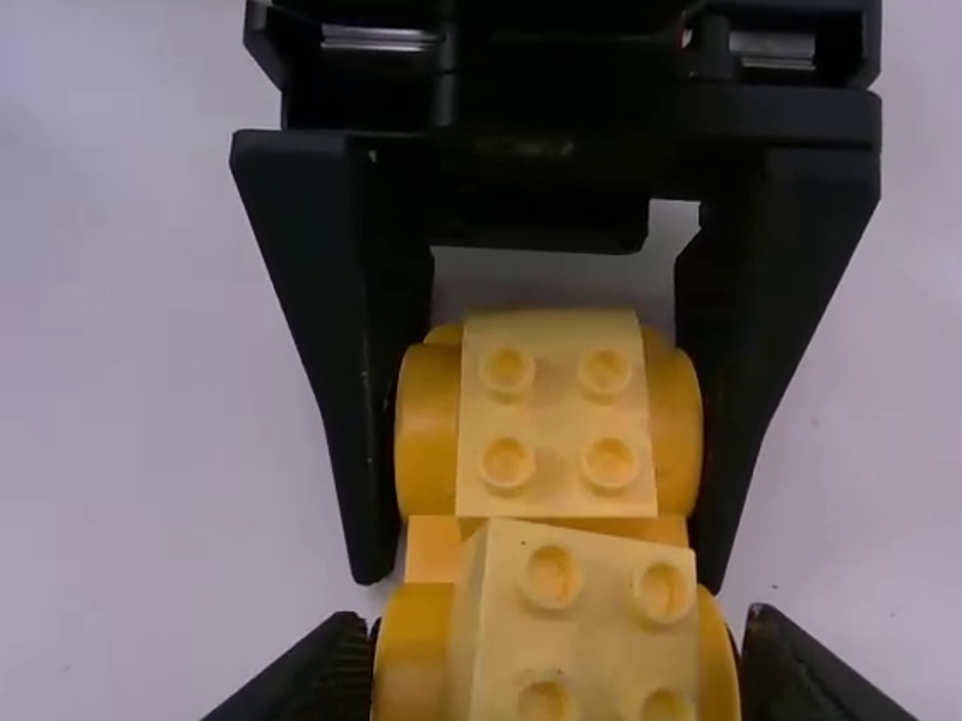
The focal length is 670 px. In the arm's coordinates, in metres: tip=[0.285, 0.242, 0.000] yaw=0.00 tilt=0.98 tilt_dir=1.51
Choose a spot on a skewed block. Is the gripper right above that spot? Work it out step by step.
Skewed block: pixel (582, 668)
Going straight down, the gripper lands at: (554, 646)
Gap right in the picture ≈ 0.004 m
Gap up in the picture ≈ -0.004 m
Picture right, in the arm's axes = (cos(yaw), sin(yaw)) = (cos(0.00), sin(0.00)) = (1.000, 0.000)
Picture up, in the arm's axes = (-sin(yaw), cos(yaw)) = (0.000, 1.000)
Move = gap right × picture right + gap up × picture up = 0.004 × (1.000, 0.000) + (-0.004) × (0.000, 1.000) = (0.004, -0.004) m
Goal = tip + move = (0.285, 0.242) + (0.004, -0.004) = (0.289, 0.238) m
Distance to move = √(0.004² + (-0.004)²) = 0.006 m
Lined up (within 0.02 m)? 0.006 < 0.02, so yes
